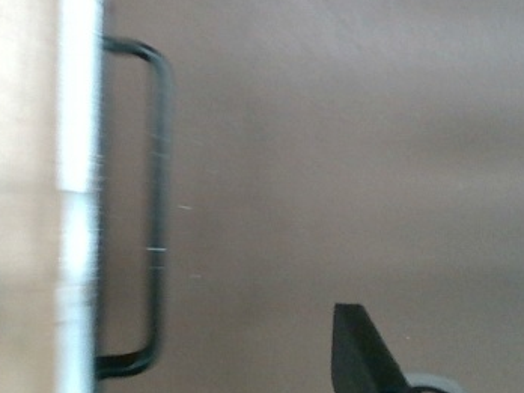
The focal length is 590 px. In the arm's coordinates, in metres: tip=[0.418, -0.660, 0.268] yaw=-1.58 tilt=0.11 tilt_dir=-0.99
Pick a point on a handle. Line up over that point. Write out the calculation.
Handle: at (151, 216)
Going straight down, the gripper lands at: (152, 192)
Offset right in the image ~ -0.002 m
Offset up in the image ~ -0.018 m
Image right, in the arm's axes = (cos(yaw), sin(yaw)) = (cos(-1.58), sin(-1.58)) = (-0.009, -1.000)
Image up, in the arm's axes = (-sin(yaw), cos(yaw)) = (1.000, -0.009)
Move = offset right * image right + offset up * image up = -0.002 * (-0.009, -1.000) + (-0.018) * (1.000, -0.009) = (-0.018, 0.002) m
Target = tip + move = (0.418, -0.660) + (-0.018, 0.002) = (0.400, -0.658) m
Distance to move = sqrt((-0.018)**2 + 0.002**2) = 0.018 m
Lined up before moving (within 0.02 m)? 0.018 < 0.02, so yes
